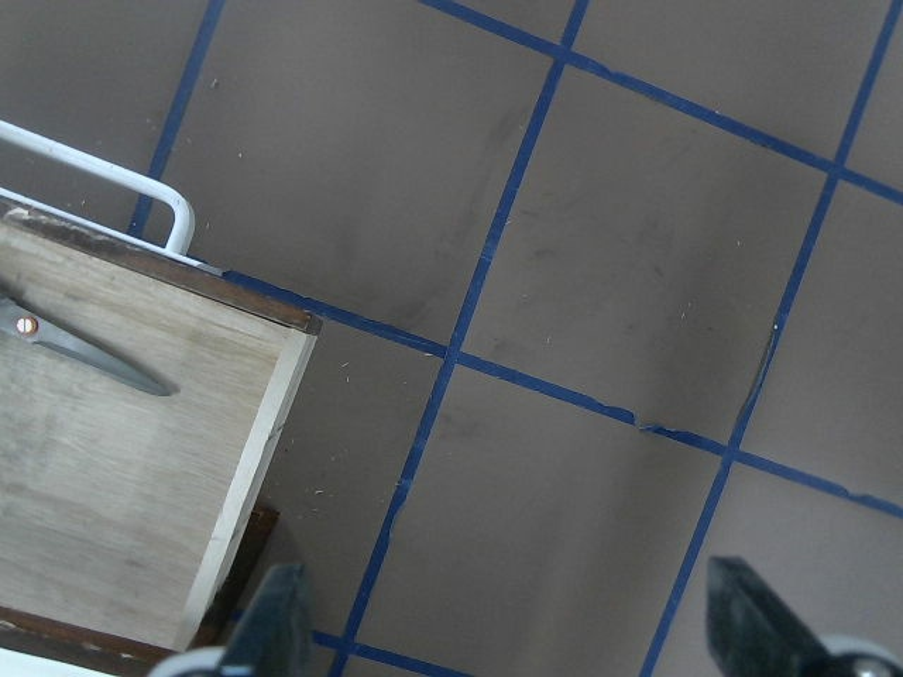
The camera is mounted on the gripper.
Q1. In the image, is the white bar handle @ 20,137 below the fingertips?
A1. no

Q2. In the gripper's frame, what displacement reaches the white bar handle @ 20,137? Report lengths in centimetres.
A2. 22.6 cm left / 14.0 cm up / 17.1 cm forward

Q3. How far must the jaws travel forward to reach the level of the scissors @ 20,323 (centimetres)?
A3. approx. 18.7 cm

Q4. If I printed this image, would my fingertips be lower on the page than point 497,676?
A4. no

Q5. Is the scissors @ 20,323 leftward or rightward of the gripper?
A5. left

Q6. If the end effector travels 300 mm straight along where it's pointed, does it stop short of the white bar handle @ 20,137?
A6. no

